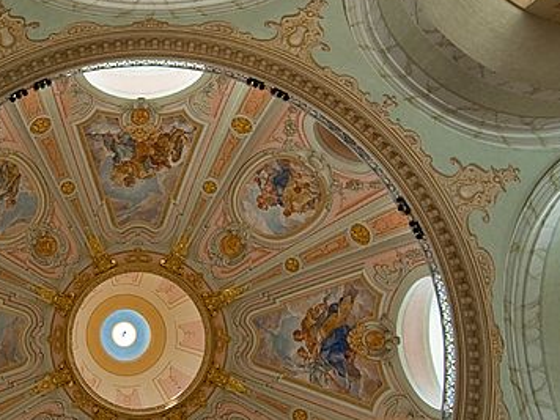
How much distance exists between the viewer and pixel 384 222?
19.5 m

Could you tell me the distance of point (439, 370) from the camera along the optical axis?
1893cm

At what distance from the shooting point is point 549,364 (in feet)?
47.6

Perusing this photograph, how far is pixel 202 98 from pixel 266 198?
2.94 m

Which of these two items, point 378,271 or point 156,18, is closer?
point 156,18

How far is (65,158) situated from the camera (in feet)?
62.9

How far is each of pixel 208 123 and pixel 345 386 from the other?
6702mm

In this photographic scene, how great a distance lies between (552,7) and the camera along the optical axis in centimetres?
1481

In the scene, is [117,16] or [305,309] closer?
[117,16]

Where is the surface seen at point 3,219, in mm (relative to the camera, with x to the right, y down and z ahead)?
(-6381, 204, 19197)

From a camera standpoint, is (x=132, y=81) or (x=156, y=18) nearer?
(x=156, y=18)

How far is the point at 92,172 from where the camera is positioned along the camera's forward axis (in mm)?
19610

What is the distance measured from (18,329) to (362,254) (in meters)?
8.30

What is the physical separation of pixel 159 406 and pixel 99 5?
35.2ft

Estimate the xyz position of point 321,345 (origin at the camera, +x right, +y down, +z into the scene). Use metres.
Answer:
(0.92, 3.15, 20.38)

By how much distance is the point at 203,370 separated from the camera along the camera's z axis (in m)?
21.1

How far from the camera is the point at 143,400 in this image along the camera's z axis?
2110 centimetres

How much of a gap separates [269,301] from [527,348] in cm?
756

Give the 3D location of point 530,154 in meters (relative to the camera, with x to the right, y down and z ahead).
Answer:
(3.75, -0.83, 14.16)

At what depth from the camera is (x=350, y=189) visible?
19.5 meters

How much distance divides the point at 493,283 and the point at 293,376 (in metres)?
7.20
